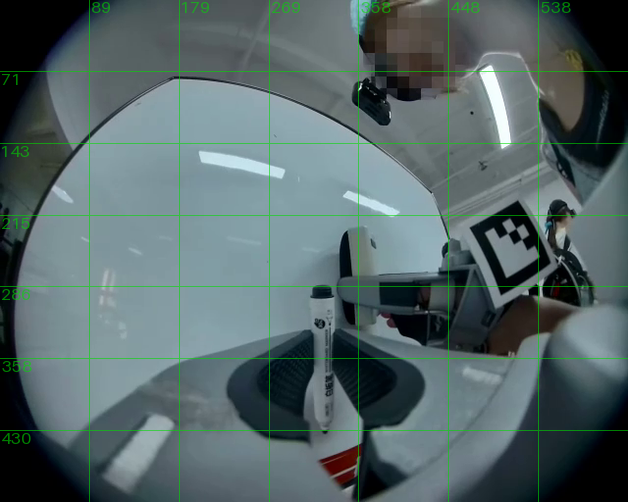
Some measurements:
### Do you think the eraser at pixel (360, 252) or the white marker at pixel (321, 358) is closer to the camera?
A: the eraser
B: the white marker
B

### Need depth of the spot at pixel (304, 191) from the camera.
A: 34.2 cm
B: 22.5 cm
B

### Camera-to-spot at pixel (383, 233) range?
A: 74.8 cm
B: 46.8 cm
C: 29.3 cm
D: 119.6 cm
C

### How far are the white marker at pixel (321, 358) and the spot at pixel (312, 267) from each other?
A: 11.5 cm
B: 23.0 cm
A

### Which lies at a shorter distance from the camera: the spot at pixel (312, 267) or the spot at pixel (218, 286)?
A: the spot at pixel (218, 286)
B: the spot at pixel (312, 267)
A

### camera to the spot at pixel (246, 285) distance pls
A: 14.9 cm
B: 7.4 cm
A

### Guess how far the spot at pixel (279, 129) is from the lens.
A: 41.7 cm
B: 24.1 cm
B

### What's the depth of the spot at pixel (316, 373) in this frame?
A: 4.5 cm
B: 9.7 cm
B

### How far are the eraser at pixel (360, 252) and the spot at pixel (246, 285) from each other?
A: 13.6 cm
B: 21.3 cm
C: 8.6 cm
A

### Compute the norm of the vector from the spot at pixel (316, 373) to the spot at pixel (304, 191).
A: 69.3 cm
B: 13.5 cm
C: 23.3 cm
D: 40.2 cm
C

